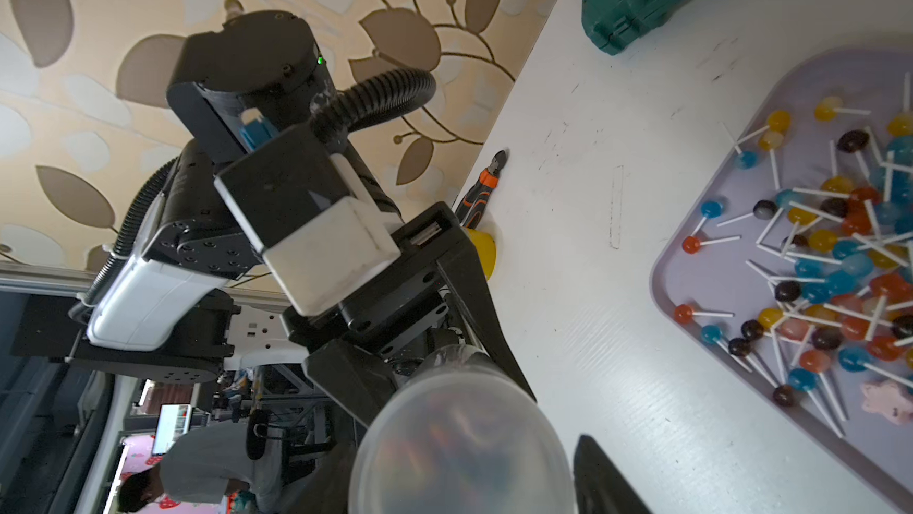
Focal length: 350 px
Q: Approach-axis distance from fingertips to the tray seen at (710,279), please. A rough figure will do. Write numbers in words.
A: Twenty centimetres.
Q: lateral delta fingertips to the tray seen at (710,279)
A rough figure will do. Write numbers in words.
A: Right: twenty-one centimetres.
